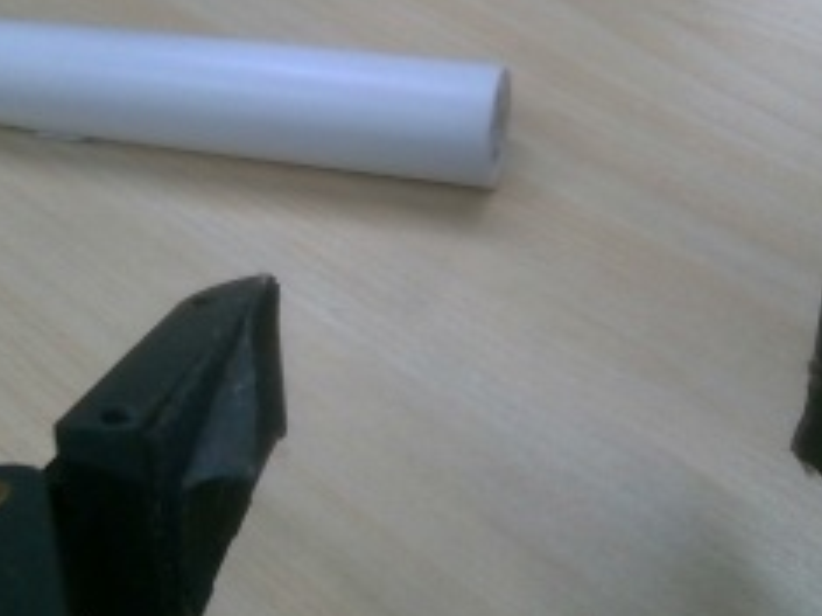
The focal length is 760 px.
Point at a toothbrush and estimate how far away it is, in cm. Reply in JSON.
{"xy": [369, 113], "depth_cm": 15.7}
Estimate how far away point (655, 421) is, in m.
0.140
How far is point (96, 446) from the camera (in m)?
0.064
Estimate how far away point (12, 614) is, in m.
0.051
